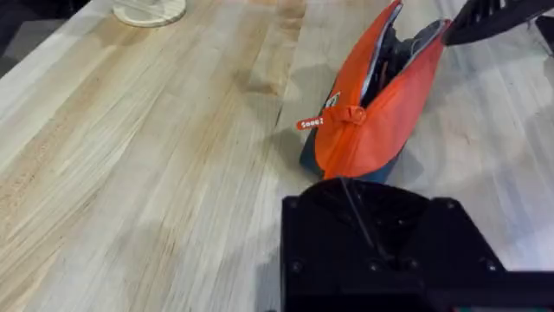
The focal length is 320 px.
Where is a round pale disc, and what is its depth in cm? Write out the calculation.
Position in the image: (143, 13)
Edge pixels: (114, 13), (183, 13)
Apparent size = 183 − 114 = 69 px
True size ≈ 9.4 cm
Depth = focal length × true size ÷ apparent size = 320 × 9.4 ÷ 69 = 43.6 cm
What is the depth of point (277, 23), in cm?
46.7
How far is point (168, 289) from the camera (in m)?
0.233
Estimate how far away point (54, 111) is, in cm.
33.1
